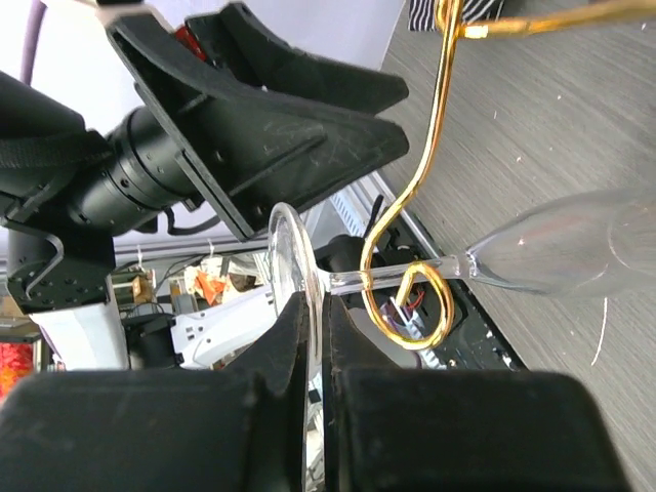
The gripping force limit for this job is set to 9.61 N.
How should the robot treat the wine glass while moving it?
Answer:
It should hold the glass gently and move it slowly, because it is fragile and could knock against the metal rack.
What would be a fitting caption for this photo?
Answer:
A robot's wrist camera looks on as a wine glass hangs near a curled golden rack, with another robot arm close by.
From where this photo was taken, how far away is the point at pixel (574, 123)?
Answer:
13.9 in
Please determine how far apart the point at (204, 70) and the point at pixel (574, 123) are.
Answer:
13.1 in
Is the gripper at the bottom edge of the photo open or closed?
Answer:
Closed on the glass's base
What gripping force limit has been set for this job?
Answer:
The gripping force limit is 9.61 N.
